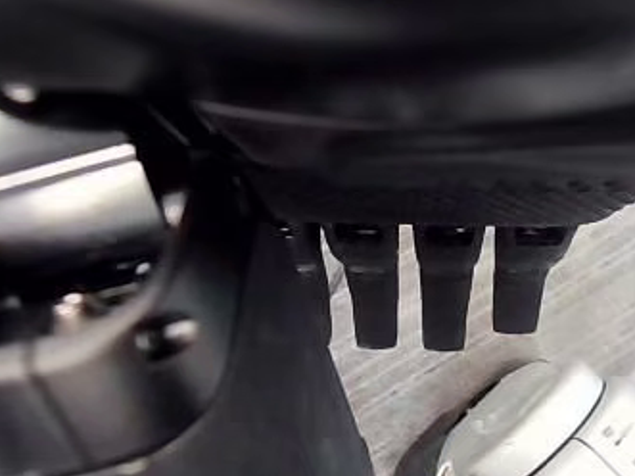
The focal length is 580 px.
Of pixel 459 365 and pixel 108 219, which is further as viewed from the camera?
pixel 459 365

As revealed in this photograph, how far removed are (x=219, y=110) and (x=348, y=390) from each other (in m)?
0.588

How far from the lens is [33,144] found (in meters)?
0.060

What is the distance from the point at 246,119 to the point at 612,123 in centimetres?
3.7

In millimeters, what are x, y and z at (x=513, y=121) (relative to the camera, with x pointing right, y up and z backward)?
(20, 12, -58)

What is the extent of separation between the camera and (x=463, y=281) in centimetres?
14.7

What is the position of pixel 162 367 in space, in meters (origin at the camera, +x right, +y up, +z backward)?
(-0.014, -0.012, -0.057)

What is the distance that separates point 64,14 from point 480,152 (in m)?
0.040

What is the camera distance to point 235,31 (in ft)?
0.179

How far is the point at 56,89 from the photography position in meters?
0.061

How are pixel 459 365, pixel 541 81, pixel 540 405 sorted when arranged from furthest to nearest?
pixel 459 365
pixel 540 405
pixel 541 81

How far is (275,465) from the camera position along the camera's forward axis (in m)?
0.067

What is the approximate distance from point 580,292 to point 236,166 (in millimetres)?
579

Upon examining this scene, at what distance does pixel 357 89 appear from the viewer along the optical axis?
2.24 inches

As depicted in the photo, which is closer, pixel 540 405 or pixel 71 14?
pixel 71 14

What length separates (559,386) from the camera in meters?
0.273

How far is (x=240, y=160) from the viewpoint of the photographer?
70 mm

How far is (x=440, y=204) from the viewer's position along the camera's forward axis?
0.081 meters

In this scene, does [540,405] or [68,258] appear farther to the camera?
[540,405]

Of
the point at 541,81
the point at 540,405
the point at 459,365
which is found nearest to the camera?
the point at 541,81

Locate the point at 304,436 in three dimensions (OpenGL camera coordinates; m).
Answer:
(-0.002, -0.025, -0.071)

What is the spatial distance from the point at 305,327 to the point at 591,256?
22.68 inches

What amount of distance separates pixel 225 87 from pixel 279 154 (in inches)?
0.45
